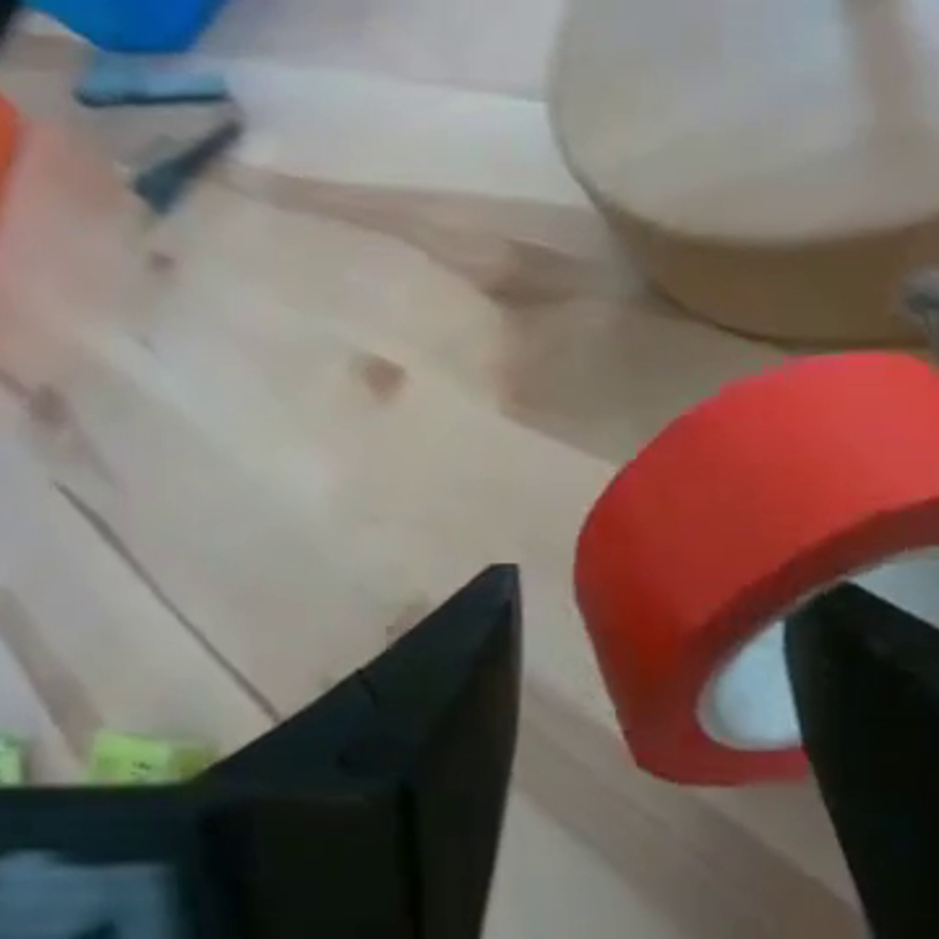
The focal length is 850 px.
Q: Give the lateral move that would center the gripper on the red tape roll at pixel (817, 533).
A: right: 1.3 cm
